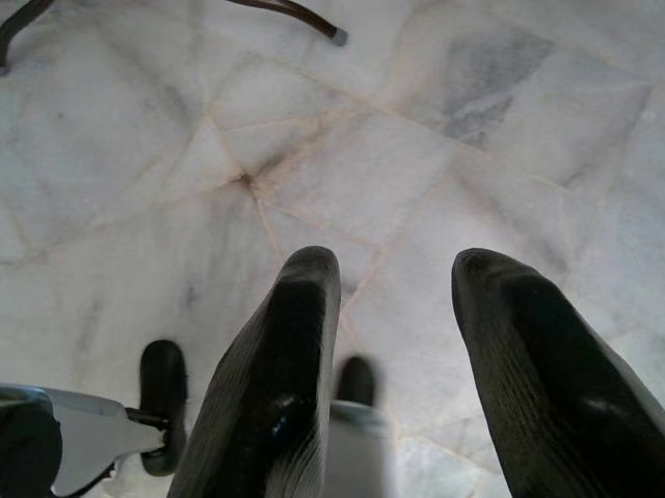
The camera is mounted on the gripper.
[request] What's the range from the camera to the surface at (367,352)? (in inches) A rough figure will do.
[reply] 25
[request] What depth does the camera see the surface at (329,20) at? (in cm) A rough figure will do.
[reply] 75
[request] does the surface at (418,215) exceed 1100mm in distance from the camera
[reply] no
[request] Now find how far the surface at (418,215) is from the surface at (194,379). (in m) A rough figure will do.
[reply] 0.44
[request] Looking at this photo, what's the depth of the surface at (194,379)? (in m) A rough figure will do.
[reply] 0.65
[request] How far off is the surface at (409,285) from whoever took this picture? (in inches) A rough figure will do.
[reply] 26
